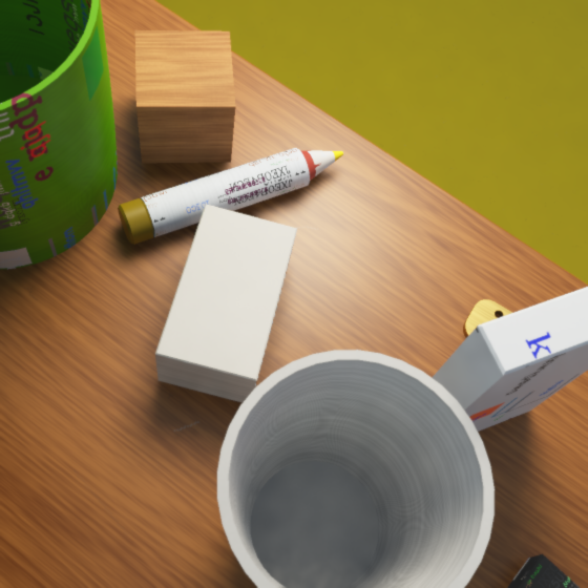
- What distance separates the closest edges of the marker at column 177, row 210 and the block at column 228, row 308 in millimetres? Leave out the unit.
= 6
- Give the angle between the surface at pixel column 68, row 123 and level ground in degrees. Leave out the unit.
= 90
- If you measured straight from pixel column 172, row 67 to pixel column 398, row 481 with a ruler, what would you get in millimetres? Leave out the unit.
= 186
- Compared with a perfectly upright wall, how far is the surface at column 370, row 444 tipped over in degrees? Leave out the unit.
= 8
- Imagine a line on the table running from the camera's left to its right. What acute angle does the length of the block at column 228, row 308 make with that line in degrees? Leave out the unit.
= 77
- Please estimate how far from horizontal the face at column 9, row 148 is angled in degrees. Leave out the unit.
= 90
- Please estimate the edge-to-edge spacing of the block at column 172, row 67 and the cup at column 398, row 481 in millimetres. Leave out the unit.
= 129
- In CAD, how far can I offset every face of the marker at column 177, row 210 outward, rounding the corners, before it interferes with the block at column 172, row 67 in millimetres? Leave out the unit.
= 10
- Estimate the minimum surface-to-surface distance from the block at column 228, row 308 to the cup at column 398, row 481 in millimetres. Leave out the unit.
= 21
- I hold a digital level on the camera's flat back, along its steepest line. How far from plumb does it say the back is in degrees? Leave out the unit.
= 64
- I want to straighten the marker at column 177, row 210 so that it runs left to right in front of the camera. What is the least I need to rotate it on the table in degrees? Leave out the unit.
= 25
